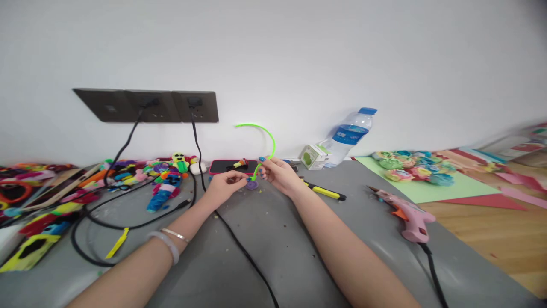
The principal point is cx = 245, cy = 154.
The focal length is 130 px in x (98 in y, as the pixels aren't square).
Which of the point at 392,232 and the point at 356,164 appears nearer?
the point at 392,232

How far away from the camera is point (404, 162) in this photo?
427 millimetres

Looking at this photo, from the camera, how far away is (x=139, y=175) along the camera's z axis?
1.114 feet

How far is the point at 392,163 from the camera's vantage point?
1.375 ft

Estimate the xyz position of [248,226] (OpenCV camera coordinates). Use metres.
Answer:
(0.007, 0.192, 0.267)

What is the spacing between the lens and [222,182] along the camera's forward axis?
28.4 cm

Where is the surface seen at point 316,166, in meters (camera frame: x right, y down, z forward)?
(0.213, 0.047, 0.396)

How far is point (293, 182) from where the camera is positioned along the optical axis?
0.846 feet

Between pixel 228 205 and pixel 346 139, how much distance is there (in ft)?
1.20

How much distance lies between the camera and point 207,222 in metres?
0.27

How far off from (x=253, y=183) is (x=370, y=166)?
1.358 feet

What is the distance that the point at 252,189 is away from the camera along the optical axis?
0.34 meters

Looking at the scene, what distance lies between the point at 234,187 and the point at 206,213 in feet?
0.27

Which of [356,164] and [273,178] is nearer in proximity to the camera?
[273,178]

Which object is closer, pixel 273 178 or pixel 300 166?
pixel 273 178

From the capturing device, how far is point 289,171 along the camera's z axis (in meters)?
0.27

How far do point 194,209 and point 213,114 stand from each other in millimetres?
262

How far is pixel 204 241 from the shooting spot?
246 millimetres

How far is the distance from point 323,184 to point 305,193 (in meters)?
0.14

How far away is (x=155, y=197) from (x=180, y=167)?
0.10 metres

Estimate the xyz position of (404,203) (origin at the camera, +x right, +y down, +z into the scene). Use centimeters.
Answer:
(35.9, 14.6, 29.9)
